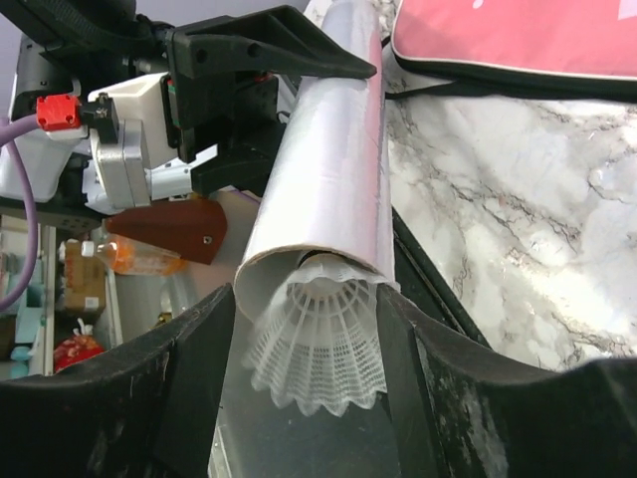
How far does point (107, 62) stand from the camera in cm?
28.2

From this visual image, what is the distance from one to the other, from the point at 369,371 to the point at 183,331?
9.0 cm

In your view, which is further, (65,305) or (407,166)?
(65,305)

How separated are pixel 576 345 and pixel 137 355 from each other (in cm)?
32.3

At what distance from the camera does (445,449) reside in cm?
7.0

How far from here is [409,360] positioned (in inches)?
3.70

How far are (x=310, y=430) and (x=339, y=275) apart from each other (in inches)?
17.36

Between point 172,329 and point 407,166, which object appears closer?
point 172,329

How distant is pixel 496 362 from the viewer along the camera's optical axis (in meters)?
0.074

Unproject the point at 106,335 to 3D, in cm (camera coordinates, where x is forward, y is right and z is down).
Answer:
(197.3, -109.1, 47.9)

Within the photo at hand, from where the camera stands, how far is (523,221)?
0.335 metres

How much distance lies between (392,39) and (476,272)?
0.898 ft

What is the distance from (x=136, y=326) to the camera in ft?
7.224

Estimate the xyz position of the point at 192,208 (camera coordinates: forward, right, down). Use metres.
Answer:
(0.727, -0.239, -0.060)

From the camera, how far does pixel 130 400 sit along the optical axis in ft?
0.223

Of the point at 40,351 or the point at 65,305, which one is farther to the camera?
the point at 65,305

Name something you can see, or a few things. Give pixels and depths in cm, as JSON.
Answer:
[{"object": "white shuttlecock", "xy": [318, 349], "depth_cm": 17.2}]

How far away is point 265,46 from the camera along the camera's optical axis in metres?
0.231
